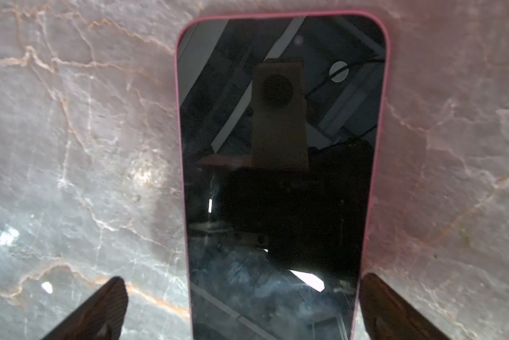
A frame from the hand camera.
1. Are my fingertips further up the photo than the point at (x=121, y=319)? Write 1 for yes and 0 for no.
1
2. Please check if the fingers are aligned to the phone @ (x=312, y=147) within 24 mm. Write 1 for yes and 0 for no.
0
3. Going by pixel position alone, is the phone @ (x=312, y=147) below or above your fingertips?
above
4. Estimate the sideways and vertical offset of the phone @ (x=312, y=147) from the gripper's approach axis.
26 mm right / 50 mm up
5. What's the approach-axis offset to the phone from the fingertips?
17 mm
